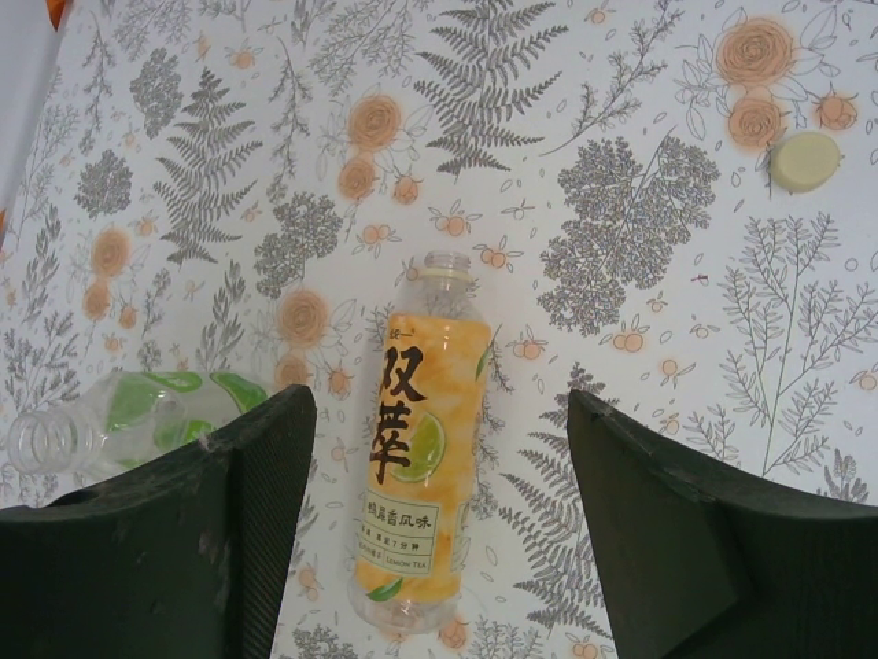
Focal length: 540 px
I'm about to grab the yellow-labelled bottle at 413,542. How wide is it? 5.7 cm
